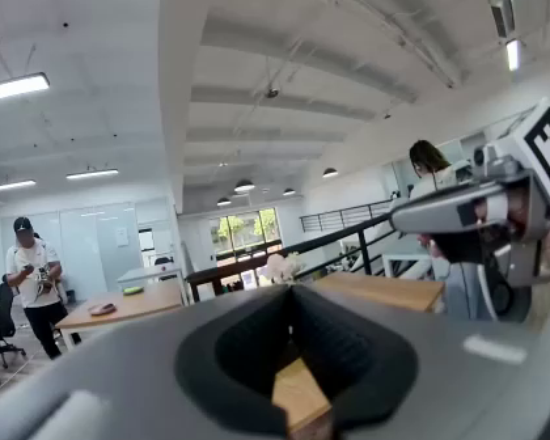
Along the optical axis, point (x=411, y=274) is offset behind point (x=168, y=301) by 0.7 m.
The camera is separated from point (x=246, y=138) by 5.1 m.
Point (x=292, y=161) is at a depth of 7.5 m.
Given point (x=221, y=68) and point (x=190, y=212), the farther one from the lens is point (x=190, y=212).
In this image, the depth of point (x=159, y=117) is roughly 3.5 m.
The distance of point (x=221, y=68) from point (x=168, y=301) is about 3.3 m.
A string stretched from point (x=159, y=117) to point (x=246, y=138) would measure 2.3 m.
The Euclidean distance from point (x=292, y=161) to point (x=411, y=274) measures 6.2 m.
